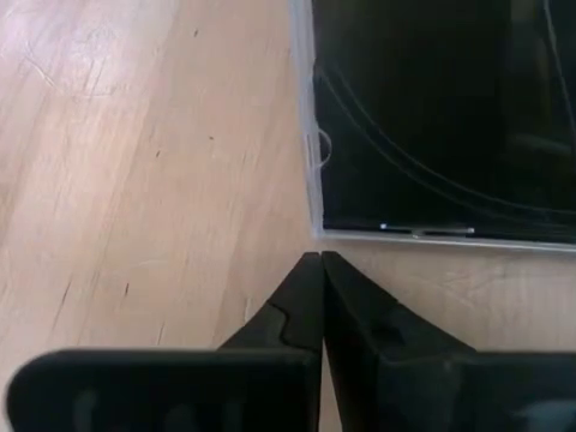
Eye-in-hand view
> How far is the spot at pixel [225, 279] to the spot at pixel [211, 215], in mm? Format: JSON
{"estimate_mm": 18}
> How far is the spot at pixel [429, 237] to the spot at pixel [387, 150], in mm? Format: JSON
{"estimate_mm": 23}
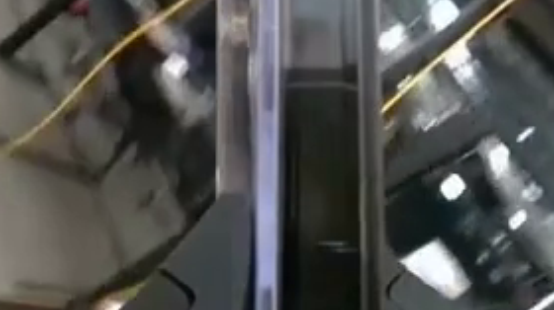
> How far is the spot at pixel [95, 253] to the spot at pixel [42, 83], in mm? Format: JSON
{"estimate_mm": 1143}
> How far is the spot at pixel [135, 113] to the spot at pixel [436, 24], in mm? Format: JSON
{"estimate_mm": 1718}
